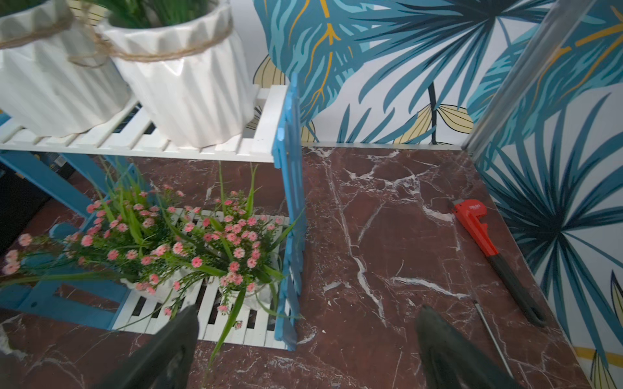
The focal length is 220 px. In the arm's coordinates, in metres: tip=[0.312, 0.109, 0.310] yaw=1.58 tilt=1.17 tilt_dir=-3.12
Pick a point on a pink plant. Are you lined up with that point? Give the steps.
Pink plant: pixel (87, 239)
Going straight down, the gripper lands at: (311, 370)
Error right in the image ~ -0.237 m
Error up in the image ~ 0.090 m
Image right, in the arm's axes = (cos(yaw), sin(yaw)) = (cos(1.58), sin(1.58)) = (-0.009, 1.000)
Image up, in the arm's axes = (-sin(yaw), cos(yaw)) = (-1.000, -0.009)
Move = error right * image right + error up * image up = -0.237 * (-0.009, 1.000) + 0.090 * (-1.000, -0.009) = (-0.088, -0.238) m
New position = tip + move = (0.312, 0.109) + (-0.088, -0.238) = (0.224, -0.129) m
Distance to move = sqrt((-0.088)**2 + (-0.238)**2) = 0.254 m
Lined up (within 0.02 m)? 0.254 >= 0.02, so no
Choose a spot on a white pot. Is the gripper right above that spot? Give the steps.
White pot: pixel (61, 98)
Going straight down, the gripper lands at: (311, 370)
Error right in the image ~ -0.204 m
Error up in the image ~ 0.147 m
Image right, in the arm's axes = (cos(yaw), sin(yaw)) = (cos(1.58), sin(1.58)) = (-0.009, 1.000)
Image up, in the arm's axes = (-sin(yaw), cos(yaw)) = (-1.000, -0.009)
Move = error right * image right + error up * image up = -0.204 * (-0.009, 1.000) + 0.147 * (-1.000, -0.009) = (-0.145, -0.205) m
New position = tip + move = (0.312, 0.109) + (-0.145, -0.205) = (0.167, -0.096) m
Distance to move = sqrt((-0.145)**2 + (-0.205)**2) = 0.251 m
Lined up (within 0.02 m)? 0.251 >= 0.02, so no
